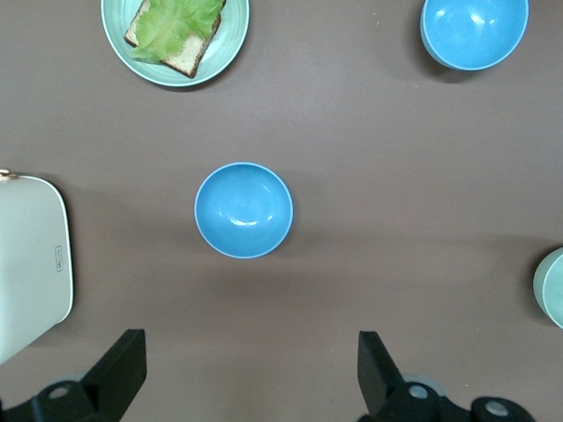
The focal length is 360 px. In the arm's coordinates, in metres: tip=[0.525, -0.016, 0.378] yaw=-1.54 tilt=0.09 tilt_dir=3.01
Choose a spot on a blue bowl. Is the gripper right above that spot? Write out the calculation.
Blue bowl: at (243, 203)
Where the gripper would land: (272, 201)
Error right in the picture ≈ -0.044 m
Error up in the picture ≈ -0.003 m
Picture right, in the arm's axes = (cos(yaw), sin(yaw)) = (cos(-1.54), sin(-1.54)) = (0.031, -1.000)
Picture up, in the arm's axes = (-sin(yaw), cos(yaw)) = (1.000, 0.031)
Move = error right · picture right + error up · picture up = -0.044 · (0.031, -1.000) + (-0.003) · (1.000, 0.031) = (-0.004, 0.044) m
New position = tip + move = (0.525, -0.016) + (-0.004, 0.044) = (0.521, 0.028) m
Length of the move = √((-0.004)² + 0.044²) = 0.044 m
Lined up (within 0.02 m)? 0.044 ≥ 0.02, so no
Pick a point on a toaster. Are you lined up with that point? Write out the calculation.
Toaster: at (24, 272)
Where the gripper would land: (272, 201)
Error right in the picture ≈ -0.307 m
Error up in the picture ≈ -0.066 m
Picture right, in the arm's axes = (cos(yaw), sin(yaw)) = (cos(-1.54), sin(-1.54)) = (0.031, -1.000)
Picture up, in the arm's axes = (-sin(yaw), cos(yaw)) = (1.000, 0.031)
Move = error right · picture right + error up · picture up = -0.307 · (0.031, -1.000) + (-0.066) · (1.000, 0.031) = (-0.076, 0.305) m
New position = tip + move = (0.525, -0.016) + (-0.076, 0.305) = (0.449, 0.289) m
Length of the move = √((-0.076)² + 0.305²) = 0.314 m
Lined up (within 0.02 m)? 0.314 ≥ 0.02, so no
